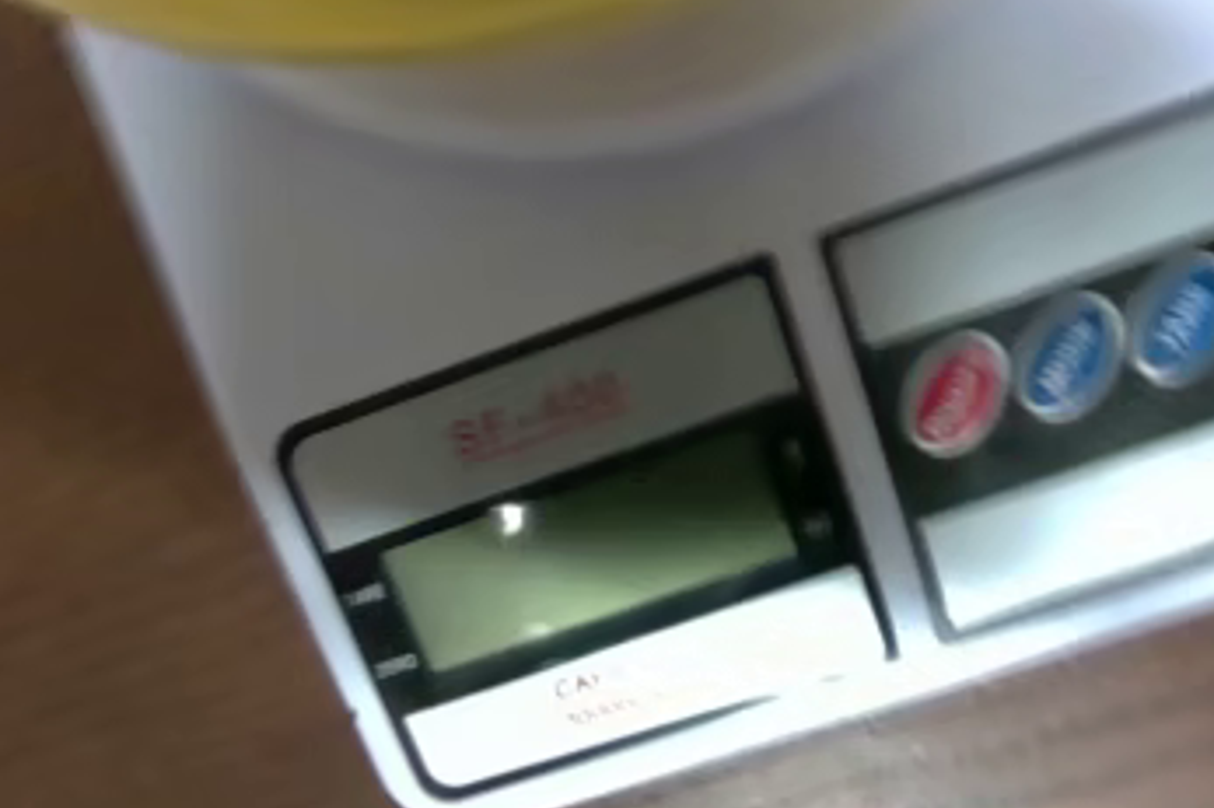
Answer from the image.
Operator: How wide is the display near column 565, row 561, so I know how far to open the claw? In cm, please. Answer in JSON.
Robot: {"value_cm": 1.8}
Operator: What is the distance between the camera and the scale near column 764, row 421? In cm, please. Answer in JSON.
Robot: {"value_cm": 14.3}
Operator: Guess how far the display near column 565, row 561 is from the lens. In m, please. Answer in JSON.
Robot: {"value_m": 0.149}
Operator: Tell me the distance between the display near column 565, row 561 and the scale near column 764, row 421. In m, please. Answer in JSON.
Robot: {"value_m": 0.031}
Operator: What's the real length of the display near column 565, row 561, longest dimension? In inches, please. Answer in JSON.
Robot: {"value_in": 2.0}
